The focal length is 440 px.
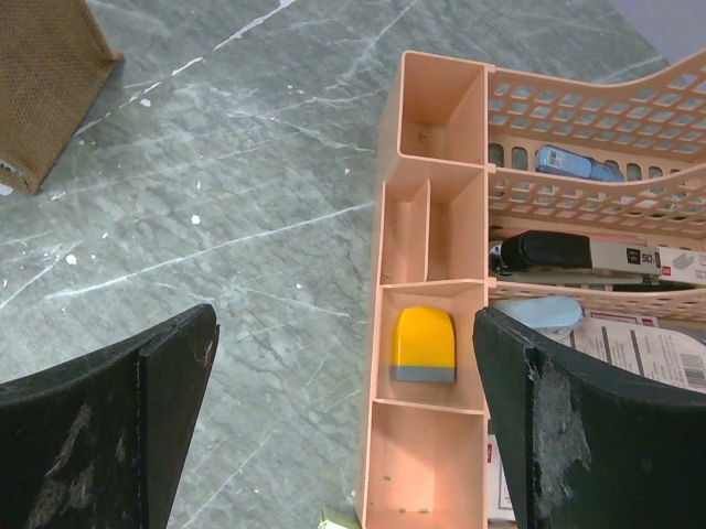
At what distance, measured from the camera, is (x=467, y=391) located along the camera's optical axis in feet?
0.933

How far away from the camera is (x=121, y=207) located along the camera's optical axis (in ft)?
1.113

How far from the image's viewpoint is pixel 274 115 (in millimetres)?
376

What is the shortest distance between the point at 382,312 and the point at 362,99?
0.199m

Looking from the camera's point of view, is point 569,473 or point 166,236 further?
point 166,236

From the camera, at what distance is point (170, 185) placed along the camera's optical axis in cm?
34.9

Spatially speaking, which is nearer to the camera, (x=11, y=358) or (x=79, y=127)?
(x=11, y=358)

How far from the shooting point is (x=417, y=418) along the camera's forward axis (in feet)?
1.098

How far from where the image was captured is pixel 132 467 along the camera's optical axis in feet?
0.302

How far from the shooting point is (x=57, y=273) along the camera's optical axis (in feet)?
1.053

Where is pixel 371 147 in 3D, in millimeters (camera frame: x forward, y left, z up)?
(383, -9, 101)

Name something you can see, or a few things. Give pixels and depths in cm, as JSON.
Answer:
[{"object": "stapler", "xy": [552, 251], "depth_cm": 31.9}]

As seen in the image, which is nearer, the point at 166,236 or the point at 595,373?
the point at 595,373

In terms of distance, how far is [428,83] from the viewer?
1.103 feet

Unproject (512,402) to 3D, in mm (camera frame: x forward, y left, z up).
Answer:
(114, -40, -37)

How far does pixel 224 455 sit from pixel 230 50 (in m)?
0.337

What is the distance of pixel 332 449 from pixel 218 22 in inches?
14.87

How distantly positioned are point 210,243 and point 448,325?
7.66 inches
